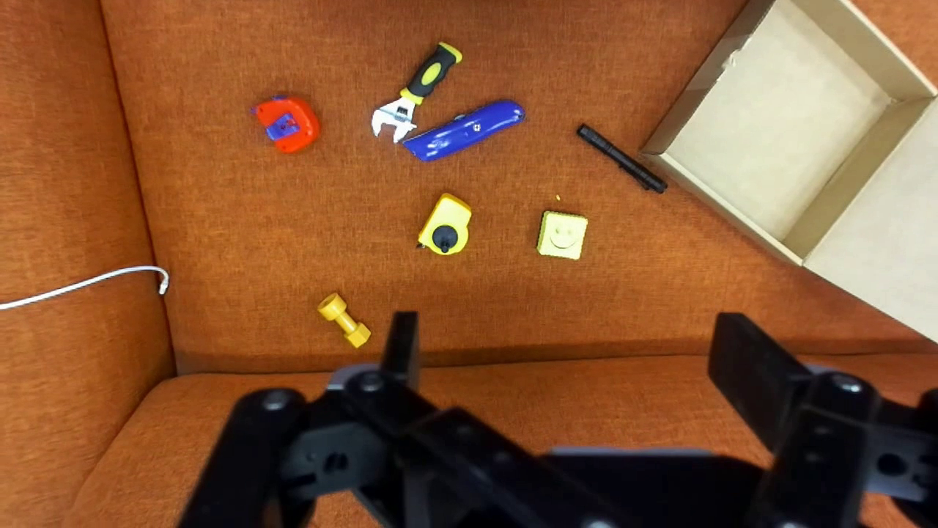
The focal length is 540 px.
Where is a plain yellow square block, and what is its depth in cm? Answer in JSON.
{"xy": [561, 235], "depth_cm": 64.1}
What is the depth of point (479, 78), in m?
0.60
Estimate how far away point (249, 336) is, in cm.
65.3
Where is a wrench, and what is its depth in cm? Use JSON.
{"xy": [417, 92], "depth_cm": 57.8}
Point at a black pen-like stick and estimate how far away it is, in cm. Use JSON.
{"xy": [621, 158], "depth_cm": 62.9}
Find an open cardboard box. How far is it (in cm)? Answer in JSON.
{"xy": [770, 133], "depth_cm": 64.9}
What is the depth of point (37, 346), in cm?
52.5
